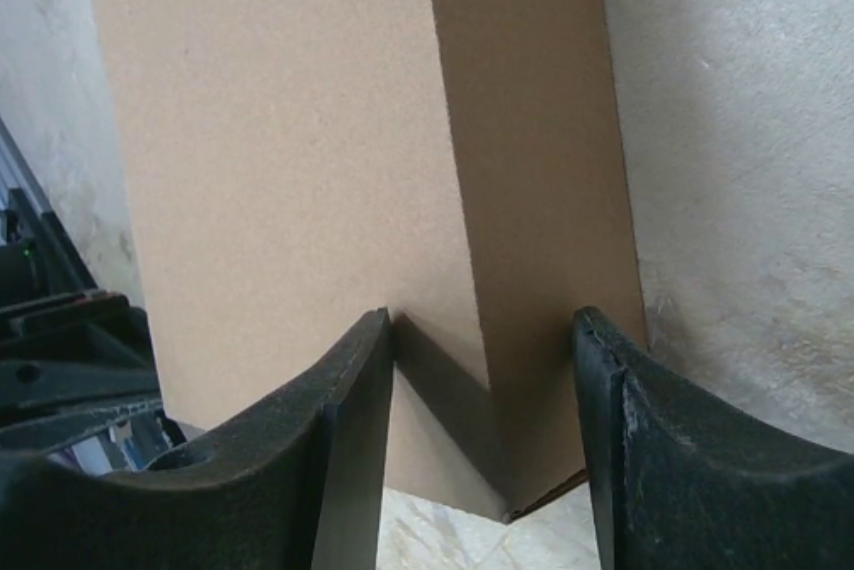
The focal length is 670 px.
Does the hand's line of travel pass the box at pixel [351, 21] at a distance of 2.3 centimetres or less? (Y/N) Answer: N
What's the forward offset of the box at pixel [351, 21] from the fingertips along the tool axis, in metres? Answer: 0.046
